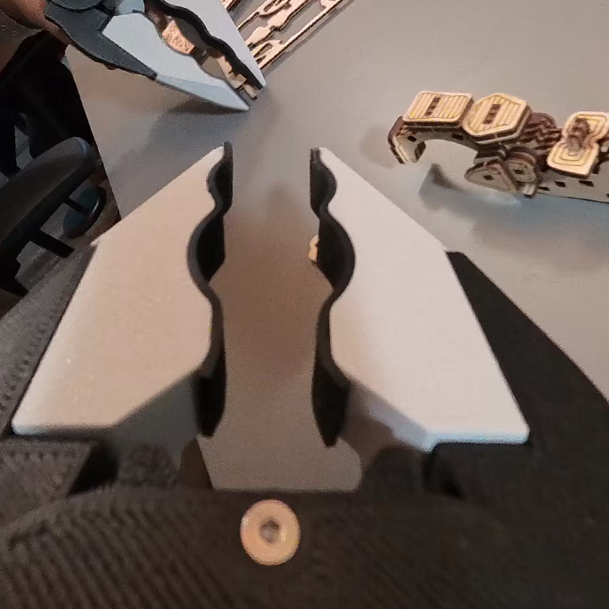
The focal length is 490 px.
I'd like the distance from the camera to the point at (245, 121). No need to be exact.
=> I'd say 31 cm.
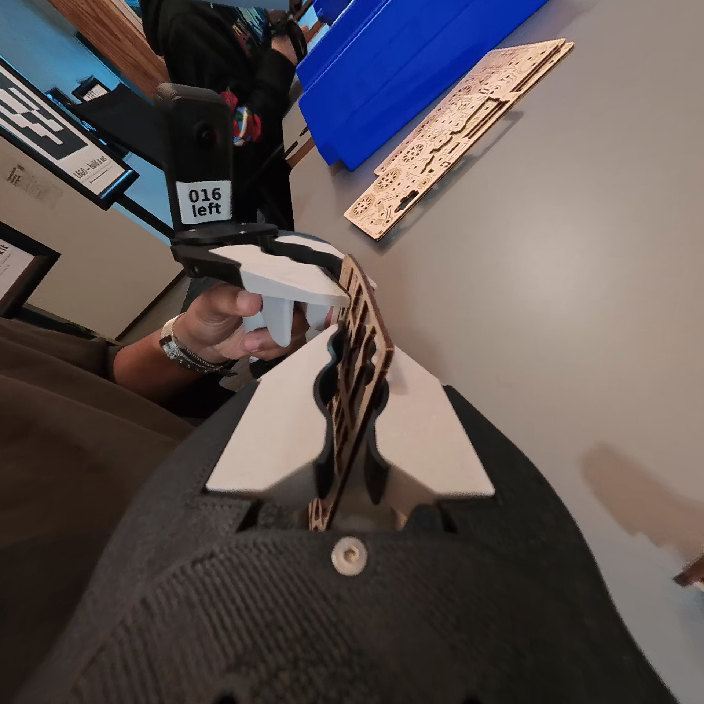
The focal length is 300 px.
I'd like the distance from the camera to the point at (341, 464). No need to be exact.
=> I'd say 12 cm.
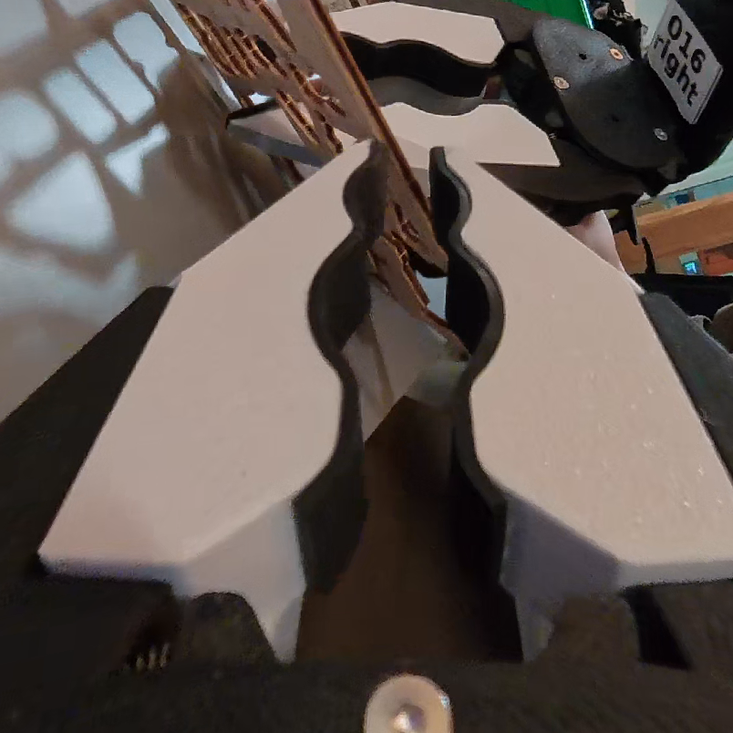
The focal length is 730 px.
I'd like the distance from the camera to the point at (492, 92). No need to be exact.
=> I'd say 27 cm.
